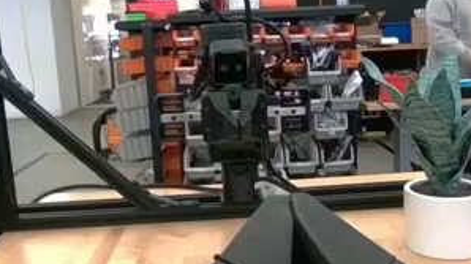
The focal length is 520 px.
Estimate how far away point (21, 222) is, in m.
0.767
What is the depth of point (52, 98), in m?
4.891
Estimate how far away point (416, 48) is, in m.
3.611
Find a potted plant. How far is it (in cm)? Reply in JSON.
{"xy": [443, 196], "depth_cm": 61.0}
